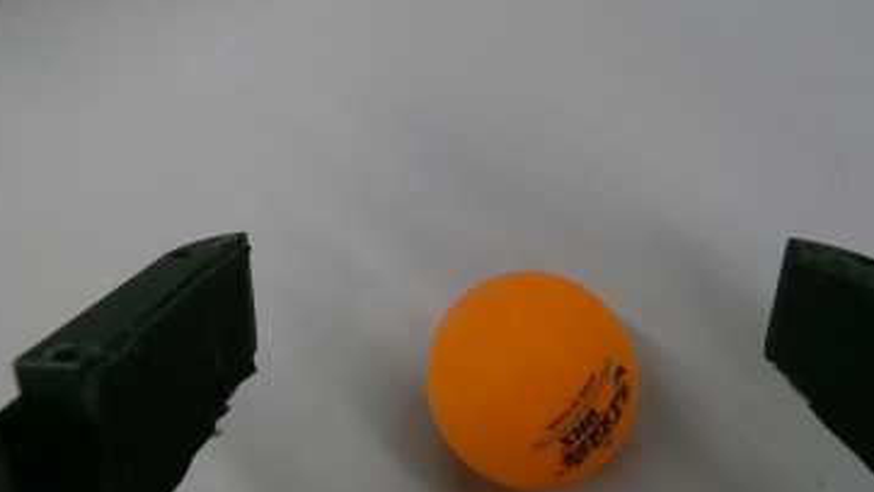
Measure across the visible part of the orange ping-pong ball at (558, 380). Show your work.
True span ≈ 3.8 cm
Edge pixels: (427, 380), (637, 380)
Span in pixels = 637 − 427 = 210 px
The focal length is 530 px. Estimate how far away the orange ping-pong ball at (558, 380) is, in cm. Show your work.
Distance = focal length × true span / span in pixels = 530 × 3.8 / 210 = 9.6 cm
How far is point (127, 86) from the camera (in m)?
0.180
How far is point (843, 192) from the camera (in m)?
0.140
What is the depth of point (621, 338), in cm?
9.5
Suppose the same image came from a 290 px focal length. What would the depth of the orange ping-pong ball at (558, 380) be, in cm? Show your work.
Distance = focal length × true span / span in pixels = 290 × 3.8 / 210 = 5.2 cm
